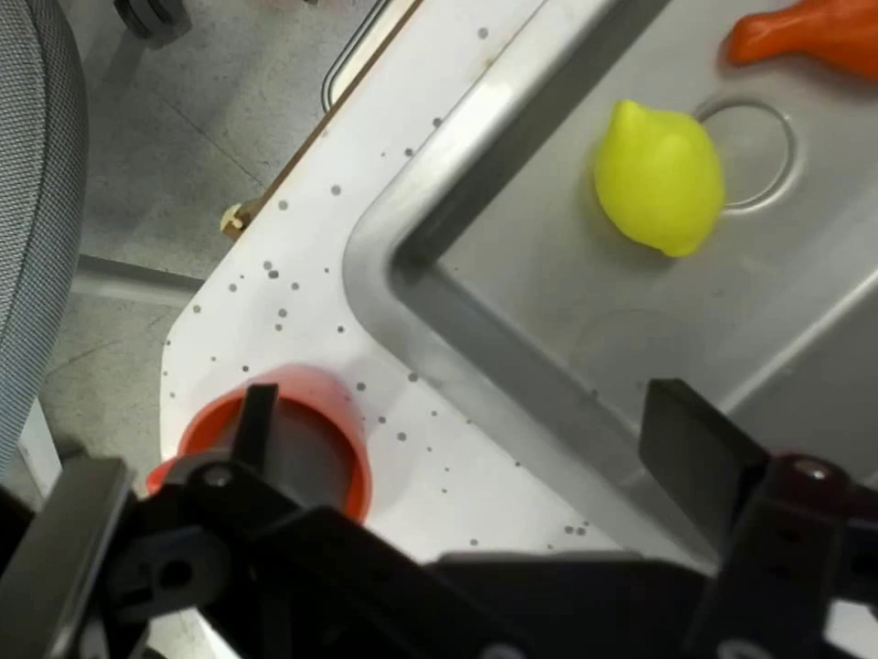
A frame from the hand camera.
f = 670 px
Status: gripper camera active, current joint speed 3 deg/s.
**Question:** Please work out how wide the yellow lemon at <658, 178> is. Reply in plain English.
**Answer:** To grasp the yellow lemon at <658, 178>, the gripper must open about 1.8 inches.

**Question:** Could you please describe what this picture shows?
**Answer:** A black robot gripper is seen from above a speckled white countertop, with a red-orange cup near its left finger and a metal sink holding a yellow lemon and part of an orange object.

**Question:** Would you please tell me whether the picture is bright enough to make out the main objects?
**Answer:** Yes, the scene is lit well enough to make out the main objects clearly.

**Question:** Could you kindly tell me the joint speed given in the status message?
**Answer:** The joint speed given is 3 deg/s.

